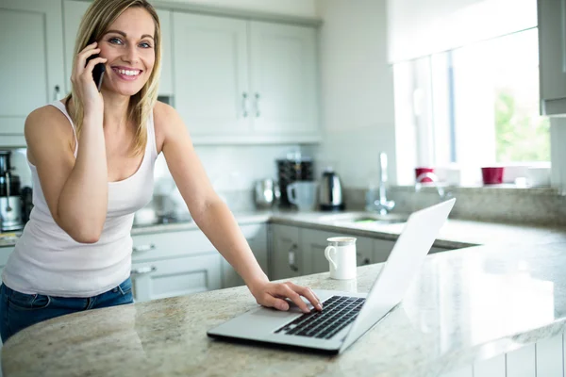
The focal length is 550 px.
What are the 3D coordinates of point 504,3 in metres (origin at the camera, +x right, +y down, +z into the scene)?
(0.97, -0.82, 2.42)

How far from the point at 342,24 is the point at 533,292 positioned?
2637 mm

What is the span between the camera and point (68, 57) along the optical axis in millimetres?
2846

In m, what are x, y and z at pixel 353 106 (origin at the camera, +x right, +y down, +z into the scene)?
(0.44, -0.51, 3.42)

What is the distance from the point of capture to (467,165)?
294 cm

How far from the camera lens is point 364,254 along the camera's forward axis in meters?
2.49

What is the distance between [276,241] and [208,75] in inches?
41.2

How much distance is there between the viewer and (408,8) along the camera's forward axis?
2951 millimetres

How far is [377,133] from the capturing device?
128 inches

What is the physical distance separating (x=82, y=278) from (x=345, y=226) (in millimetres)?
1428

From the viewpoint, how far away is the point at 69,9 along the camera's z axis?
283 centimetres

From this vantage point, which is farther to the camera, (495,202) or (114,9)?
(495,202)

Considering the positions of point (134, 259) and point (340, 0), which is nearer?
point (134, 259)

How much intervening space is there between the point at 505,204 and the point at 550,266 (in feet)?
3.87

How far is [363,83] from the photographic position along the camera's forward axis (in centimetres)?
333

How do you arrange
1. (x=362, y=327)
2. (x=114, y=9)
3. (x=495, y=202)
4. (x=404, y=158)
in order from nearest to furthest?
(x=362, y=327), (x=114, y=9), (x=495, y=202), (x=404, y=158)

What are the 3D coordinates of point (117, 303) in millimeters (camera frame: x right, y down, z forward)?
(-432, 301, 1437)

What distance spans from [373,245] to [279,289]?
1414mm

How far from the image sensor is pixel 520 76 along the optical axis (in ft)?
8.63

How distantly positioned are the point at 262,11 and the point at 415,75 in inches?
39.3

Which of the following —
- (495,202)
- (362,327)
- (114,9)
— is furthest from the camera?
(495,202)

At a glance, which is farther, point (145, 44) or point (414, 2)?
point (414, 2)

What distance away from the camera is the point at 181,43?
3115 millimetres
